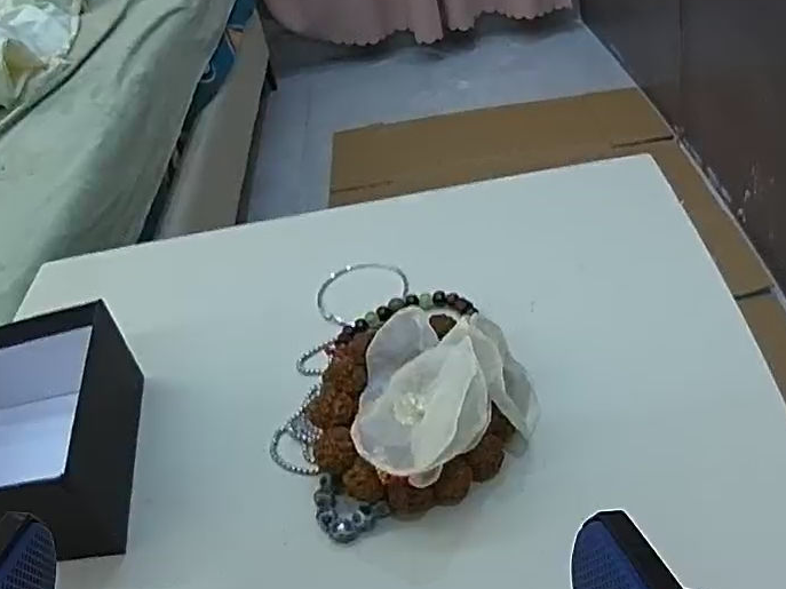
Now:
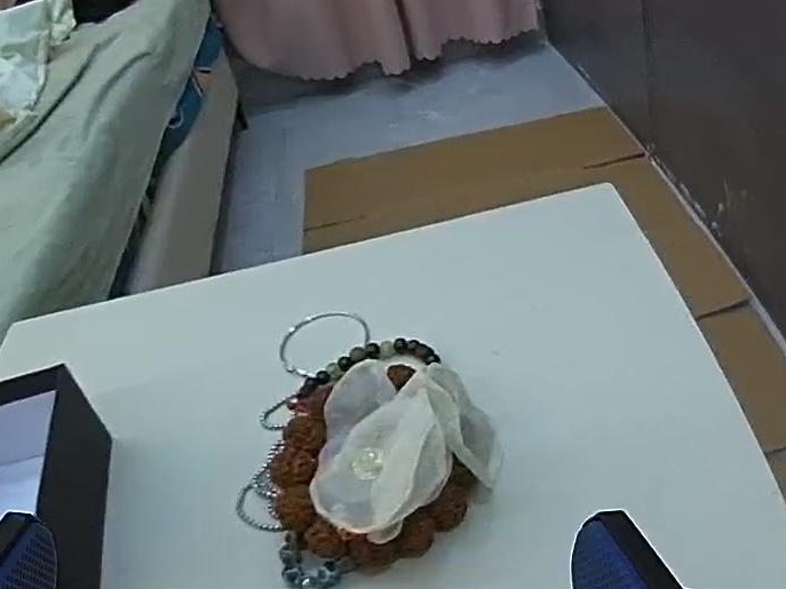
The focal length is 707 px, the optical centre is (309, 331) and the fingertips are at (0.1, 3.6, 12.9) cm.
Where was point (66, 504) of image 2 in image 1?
[97, 445]
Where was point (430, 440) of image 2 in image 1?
[473, 388]
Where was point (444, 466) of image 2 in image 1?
[485, 414]
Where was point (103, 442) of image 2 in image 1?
[136, 381]
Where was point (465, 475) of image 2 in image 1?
[503, 425]
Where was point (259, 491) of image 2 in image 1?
[294, 434]
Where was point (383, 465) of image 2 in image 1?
[424, 411]
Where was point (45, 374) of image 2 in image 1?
[80, 310]
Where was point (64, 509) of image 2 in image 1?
[94, 449]
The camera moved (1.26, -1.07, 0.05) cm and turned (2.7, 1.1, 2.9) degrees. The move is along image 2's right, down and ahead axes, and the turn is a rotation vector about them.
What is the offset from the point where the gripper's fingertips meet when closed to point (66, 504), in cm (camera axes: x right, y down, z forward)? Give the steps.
Same point in image 1: (97, 445)
Lens distortion: too large to triangulate
Depth by eye ≈ 30.1 cm
Right of the camera ≈ -11.0 cm
Down from the camera ≈ 7.9 cm
From the fingertips = (right, down, depth) - fingertips = (-11.0, 7.9, 30.1) - (0.1, 3.6, 12.9) = (-11.1, 4.3, 17.2) cm
Between the fingers? no
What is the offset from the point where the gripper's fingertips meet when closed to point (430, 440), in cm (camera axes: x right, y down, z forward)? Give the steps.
Same point in image 1: (473, 388)
Lens distortion: small
With the camera's turn undone = (473, 388) rotated by (-2.7, -1.1, -2.9) degrees = (463, 413)
Disparity in x = 463 - 430 = 33 px
Pixels from centre = 463 - 309 = 154 px
Depth = (focal length × move right - pixels from centre × move ahead) / disparity = (707 × 1.26 - 154 × 0.05) / 33 = (890.82 - 7.7) / 33 = 883.12 / 33 = 26.8 cm
Right of the camera = (x - centre x) × depth / focal length = (430 - 309) × 26.8 / 707 = 4.6 cm
Down from the camera = (y - centre y) × depth / focal length = (440 - 331) × 26.8 / 707 = 4.1 cm
From the fingertips = (right, down, depth) - fingertips = (4.6, 4.1, 26.8) - (0.1, 3.6, 12.9) = (4.5, 0.5, 13.9) cm
Between the fingers? no
